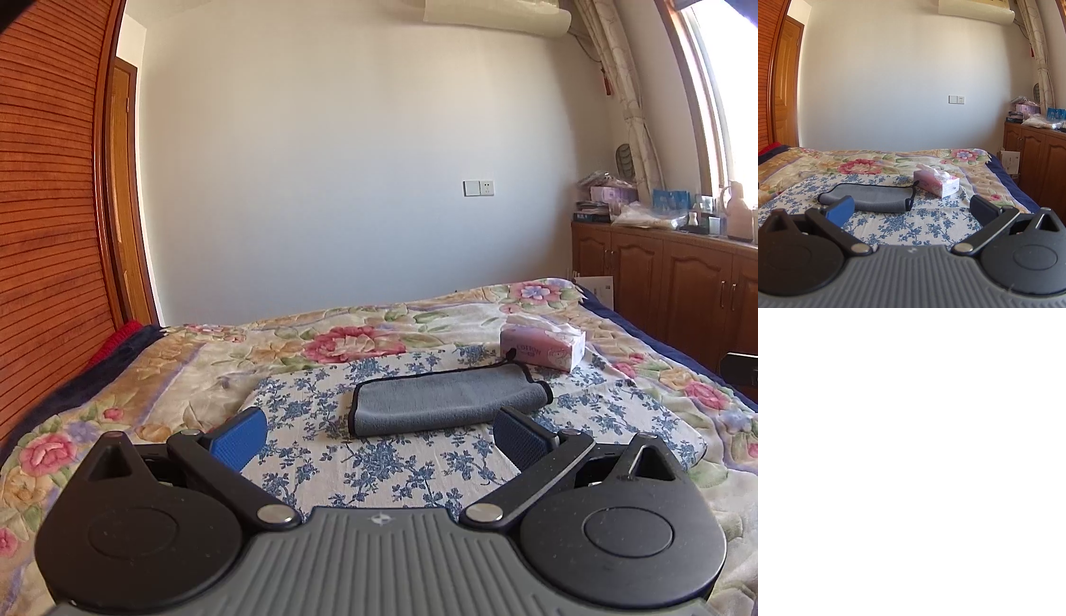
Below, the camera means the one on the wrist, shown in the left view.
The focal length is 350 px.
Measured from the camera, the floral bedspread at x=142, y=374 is 705 millimetres away.
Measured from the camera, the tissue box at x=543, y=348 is 615 millimetres away.
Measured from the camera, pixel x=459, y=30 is 1489 millimetres away.
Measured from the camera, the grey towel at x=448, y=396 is 553 millimetres away.
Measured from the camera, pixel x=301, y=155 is 1697 millimetres away.
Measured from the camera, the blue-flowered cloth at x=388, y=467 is 412 millimetres away.
